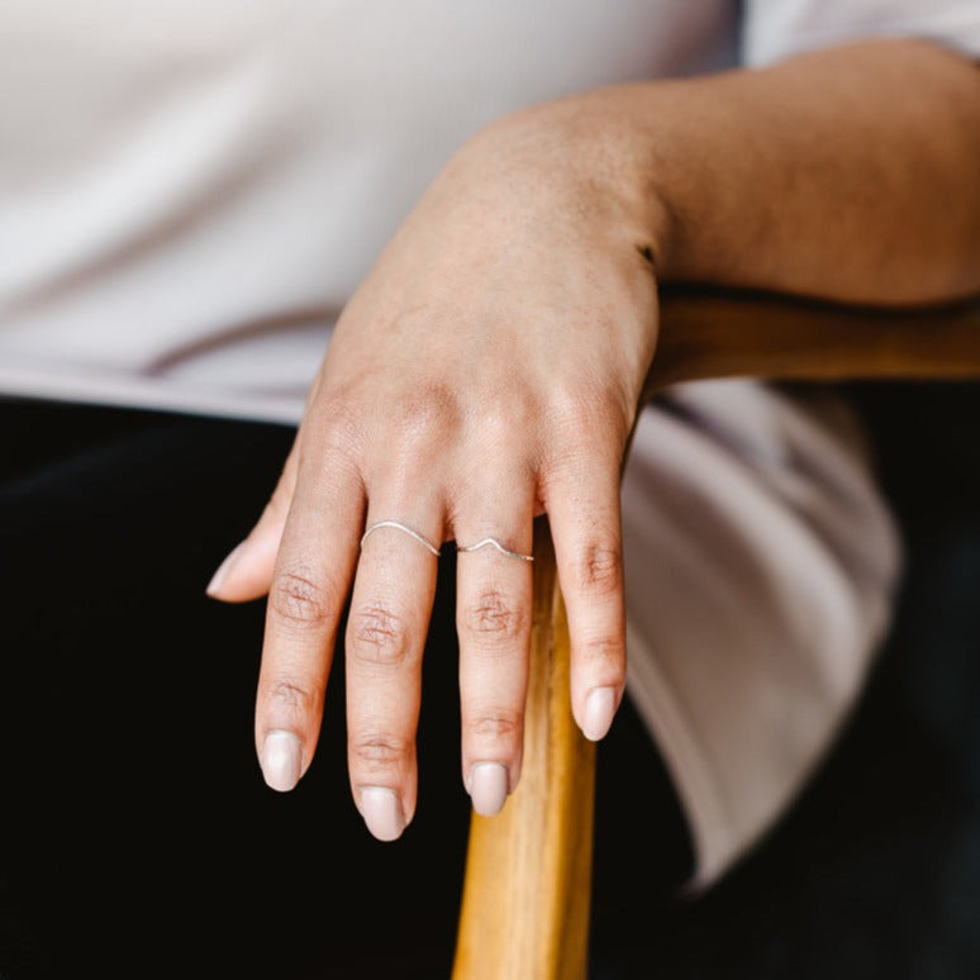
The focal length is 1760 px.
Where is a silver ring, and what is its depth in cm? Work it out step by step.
Position in the image: (400, 528)
Edge pixels: (367, 528), (438, 550)
Apparent span = sqrt((438 - 367)^2 + (550 - 528)^2) = 74 px
Real span: about 1.7 cm
Distance = focal length * real span / apparent span = 1760 * 1.7 / 74 = 40.4 cm
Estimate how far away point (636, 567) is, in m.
0.557
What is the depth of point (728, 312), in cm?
50.2
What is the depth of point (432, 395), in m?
0.412
